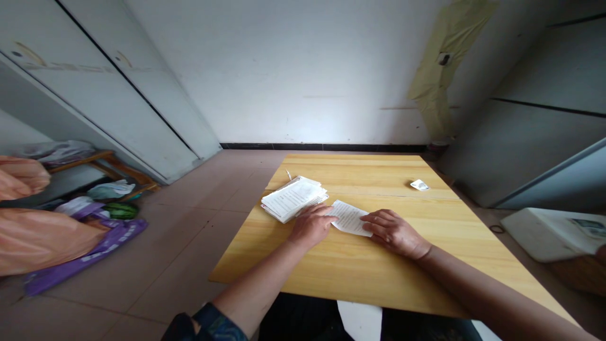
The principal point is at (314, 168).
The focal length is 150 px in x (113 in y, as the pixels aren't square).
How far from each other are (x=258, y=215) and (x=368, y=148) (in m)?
1.609

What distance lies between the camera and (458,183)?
1.084 metres

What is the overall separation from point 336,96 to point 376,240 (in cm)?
157.0

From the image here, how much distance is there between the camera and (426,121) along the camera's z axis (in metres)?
1.344

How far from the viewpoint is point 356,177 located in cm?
54.2

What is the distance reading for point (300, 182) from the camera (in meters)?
0.498

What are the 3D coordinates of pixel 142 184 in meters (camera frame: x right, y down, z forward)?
(-1.504, 0.182, 1.304)

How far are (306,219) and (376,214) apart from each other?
157 mm

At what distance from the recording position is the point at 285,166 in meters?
0.627

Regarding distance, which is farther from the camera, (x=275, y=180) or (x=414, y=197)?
(x=275, y=180)

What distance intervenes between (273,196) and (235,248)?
176 mm

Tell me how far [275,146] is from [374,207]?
5.250 ft

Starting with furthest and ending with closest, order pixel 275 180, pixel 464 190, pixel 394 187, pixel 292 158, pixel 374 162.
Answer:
pixel 464 190 > pixel 292 158 > pixel 374 162 > pixel 275 180 > pixel 394 187

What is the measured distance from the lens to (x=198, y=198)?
3.894ft

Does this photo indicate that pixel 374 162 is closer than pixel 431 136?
Yes

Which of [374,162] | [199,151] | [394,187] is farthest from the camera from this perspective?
[199,151]

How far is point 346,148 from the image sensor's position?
1757mm

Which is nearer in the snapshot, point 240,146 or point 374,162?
point 374,162

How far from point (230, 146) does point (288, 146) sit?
0.783 m

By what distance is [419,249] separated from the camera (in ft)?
0.906

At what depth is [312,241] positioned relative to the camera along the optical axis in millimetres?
307

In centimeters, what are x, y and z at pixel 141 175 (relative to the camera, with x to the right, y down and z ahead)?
(-148.3, 7.8, 127.3)

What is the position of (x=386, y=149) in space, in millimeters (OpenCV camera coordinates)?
(823, -291, 1715)
